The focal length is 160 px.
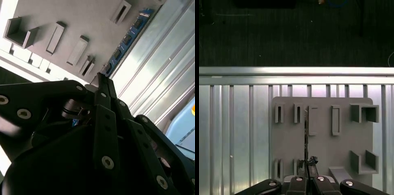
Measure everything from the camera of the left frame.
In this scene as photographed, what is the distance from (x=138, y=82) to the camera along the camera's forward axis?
1.115 ft

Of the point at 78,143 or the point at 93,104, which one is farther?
the point at 93,104

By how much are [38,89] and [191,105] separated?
322 mm

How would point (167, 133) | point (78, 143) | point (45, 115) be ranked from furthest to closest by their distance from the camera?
point (167, 133)
point (45, 115)
point (78, 143)

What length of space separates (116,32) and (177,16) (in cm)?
10.7

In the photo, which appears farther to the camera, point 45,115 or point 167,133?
point 167,133

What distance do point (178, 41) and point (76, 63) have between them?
0.19 m

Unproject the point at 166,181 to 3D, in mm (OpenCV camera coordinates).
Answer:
(30, 37, 72)

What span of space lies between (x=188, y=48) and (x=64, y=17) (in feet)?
0.77

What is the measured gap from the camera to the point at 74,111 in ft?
0.37

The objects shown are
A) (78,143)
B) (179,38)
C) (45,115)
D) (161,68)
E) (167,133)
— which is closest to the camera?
(78,143)

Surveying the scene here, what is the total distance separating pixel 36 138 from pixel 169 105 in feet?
1.14

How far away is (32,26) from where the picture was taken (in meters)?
0.28

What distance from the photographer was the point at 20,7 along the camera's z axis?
0.868 ft

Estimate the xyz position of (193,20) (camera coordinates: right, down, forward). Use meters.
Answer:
(0.166, -0.134, 0.279)

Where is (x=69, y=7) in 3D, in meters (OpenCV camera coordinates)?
(-0.047, -0.151, 0.264)

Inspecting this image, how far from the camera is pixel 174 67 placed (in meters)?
0.32

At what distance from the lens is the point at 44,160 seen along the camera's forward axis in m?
0.06

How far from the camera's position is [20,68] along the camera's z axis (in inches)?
12.94

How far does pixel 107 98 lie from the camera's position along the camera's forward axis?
12.4cm

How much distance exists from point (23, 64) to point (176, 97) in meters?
0.33

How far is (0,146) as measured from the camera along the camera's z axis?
2.67 inches

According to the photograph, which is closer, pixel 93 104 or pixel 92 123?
pixel 92 123
